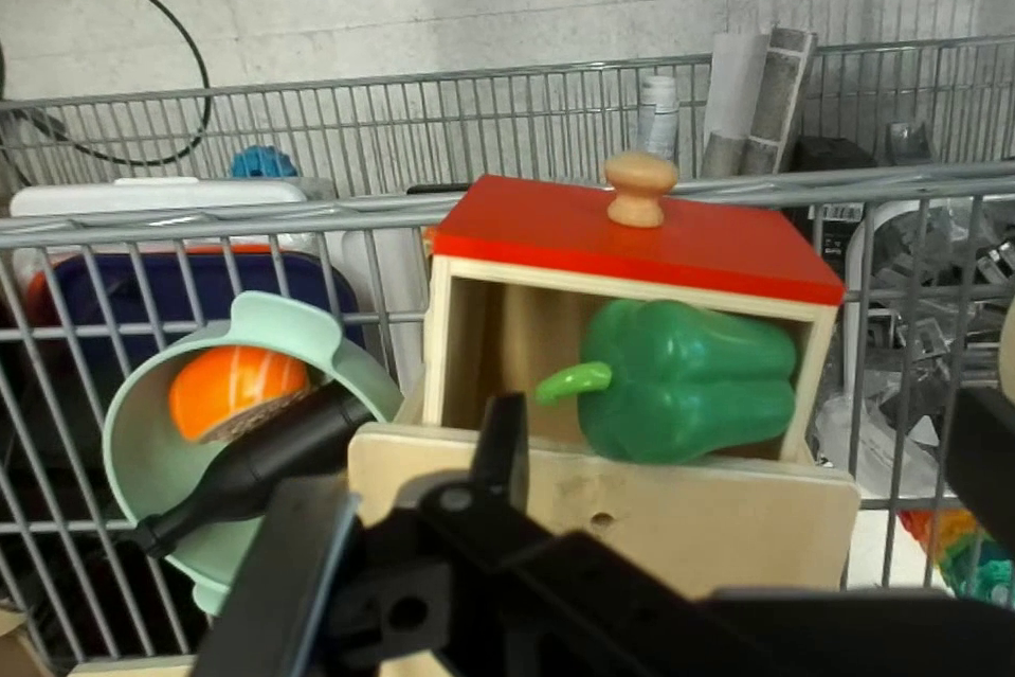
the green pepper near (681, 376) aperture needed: 4.1 cm
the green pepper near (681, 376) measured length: 6.8 cm
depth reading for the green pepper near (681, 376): 19.3 cm
